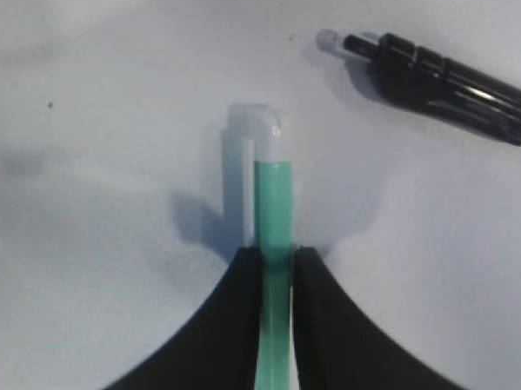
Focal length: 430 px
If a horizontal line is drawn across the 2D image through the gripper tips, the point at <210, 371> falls below it.
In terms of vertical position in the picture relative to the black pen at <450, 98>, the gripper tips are further down.
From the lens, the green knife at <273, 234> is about 11.7 cm away.
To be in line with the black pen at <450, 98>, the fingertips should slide 4.5 cm right.
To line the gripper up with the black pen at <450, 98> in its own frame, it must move 4.9 cm up.
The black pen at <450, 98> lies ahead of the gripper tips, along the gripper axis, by 1.0 cm.
